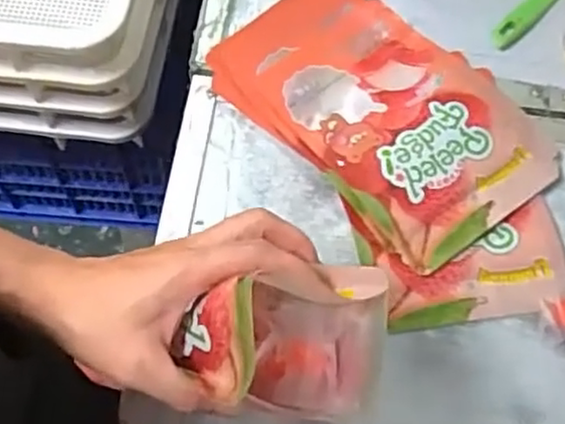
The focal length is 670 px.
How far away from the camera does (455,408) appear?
1.673 ft

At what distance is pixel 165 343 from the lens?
1.188ft

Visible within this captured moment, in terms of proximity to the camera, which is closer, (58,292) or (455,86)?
(58,292)

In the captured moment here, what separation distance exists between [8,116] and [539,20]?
1.919ft

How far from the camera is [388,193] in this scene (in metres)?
0.544

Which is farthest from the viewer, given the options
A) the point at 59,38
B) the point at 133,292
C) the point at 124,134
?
the point at 124,134

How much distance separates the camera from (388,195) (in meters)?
0.543

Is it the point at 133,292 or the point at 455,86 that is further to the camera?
the point at 455,86

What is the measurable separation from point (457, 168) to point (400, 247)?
81 mm

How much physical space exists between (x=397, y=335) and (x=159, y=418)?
0.607 feet

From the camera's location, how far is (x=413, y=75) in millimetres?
596

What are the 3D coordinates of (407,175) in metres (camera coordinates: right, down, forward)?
(0.099, -0.031, 0.551)

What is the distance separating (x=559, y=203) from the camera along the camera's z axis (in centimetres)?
57.4

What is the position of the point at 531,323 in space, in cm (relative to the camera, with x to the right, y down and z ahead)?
(18.4, 8.0, 53.6)

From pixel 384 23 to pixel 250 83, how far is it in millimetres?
139

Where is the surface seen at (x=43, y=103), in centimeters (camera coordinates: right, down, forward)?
(-26.4, -12.0, 71.7)

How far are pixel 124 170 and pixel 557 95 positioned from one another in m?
0.620

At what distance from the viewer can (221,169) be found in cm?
57.7

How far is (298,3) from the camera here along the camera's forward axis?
0.626 metres

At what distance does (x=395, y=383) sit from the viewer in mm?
518

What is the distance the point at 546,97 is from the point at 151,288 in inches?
16.62

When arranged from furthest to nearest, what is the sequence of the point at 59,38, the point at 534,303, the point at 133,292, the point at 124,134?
the point at 124,134
the point at 59,38
the point at 534,303
the point at 133,292

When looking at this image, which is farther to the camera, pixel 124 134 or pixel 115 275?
pixel 124 134
